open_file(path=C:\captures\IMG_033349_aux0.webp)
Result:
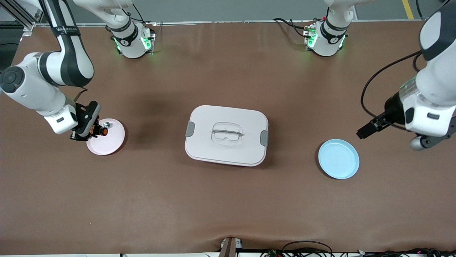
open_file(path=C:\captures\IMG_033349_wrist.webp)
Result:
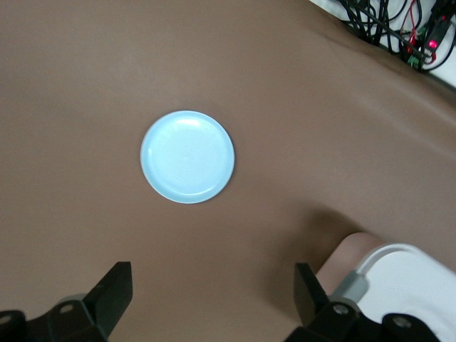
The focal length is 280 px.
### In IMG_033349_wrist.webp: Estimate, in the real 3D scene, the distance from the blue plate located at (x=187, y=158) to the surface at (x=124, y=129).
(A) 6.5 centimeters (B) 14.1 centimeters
(B)

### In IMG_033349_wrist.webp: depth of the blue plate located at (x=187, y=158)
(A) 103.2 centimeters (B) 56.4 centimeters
(B)

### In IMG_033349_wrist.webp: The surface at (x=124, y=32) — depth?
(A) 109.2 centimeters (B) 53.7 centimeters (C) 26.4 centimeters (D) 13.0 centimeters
(B)

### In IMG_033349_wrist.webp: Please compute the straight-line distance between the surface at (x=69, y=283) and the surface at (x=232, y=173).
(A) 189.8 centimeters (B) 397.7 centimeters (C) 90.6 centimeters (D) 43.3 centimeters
(D)

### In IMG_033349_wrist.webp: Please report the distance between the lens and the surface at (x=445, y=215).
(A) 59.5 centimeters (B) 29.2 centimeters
(A)

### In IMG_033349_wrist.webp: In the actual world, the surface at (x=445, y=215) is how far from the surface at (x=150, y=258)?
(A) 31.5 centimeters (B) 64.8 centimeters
(B)

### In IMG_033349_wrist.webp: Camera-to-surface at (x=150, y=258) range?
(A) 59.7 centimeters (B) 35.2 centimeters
(A)

